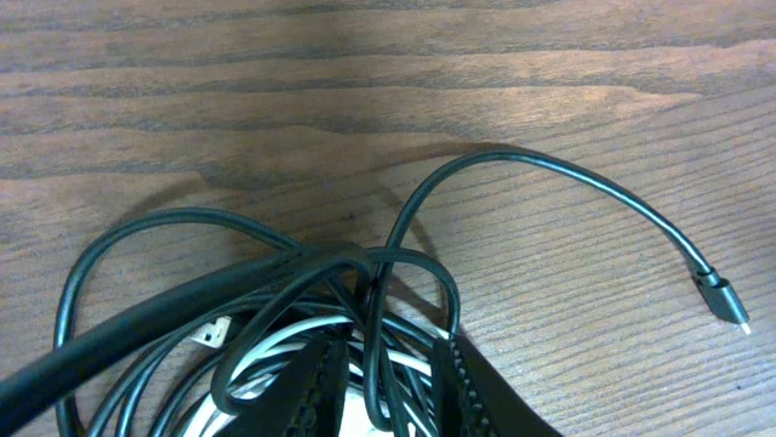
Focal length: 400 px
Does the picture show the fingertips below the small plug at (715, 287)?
Yes.
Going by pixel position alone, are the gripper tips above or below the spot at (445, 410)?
The gripper tips appear above the spot at (445, 410) in the photo.
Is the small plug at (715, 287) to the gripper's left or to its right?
Right, as far as I can tell.
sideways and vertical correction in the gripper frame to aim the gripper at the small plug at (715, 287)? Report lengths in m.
It's 0.143 metres to the right and 0.029 metres down in the gripper's frame.
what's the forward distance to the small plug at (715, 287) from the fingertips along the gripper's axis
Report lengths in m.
0.070 metres more.
